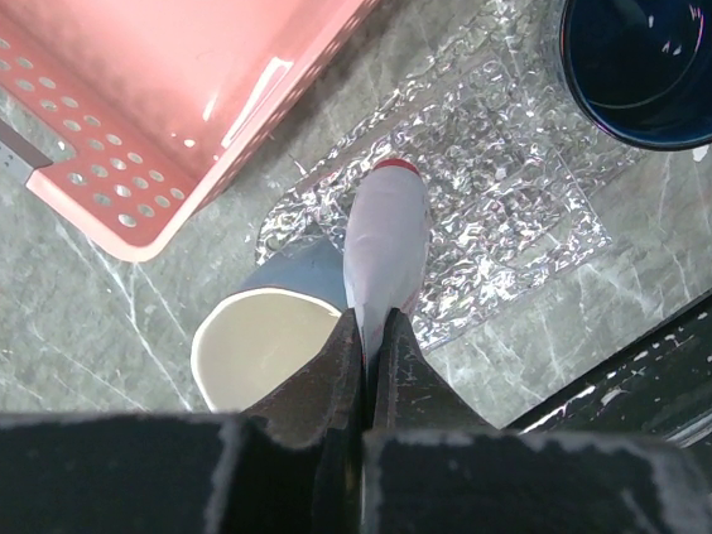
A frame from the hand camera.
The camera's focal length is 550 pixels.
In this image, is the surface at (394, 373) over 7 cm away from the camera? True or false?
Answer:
True
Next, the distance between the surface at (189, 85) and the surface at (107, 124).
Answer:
5.1 cm
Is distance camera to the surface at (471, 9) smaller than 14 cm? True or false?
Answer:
False
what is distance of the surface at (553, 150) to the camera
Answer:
29.1 cm.
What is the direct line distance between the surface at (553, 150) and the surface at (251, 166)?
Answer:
17.3 cm or so.
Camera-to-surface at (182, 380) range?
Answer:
The depth is 39.0 cm.
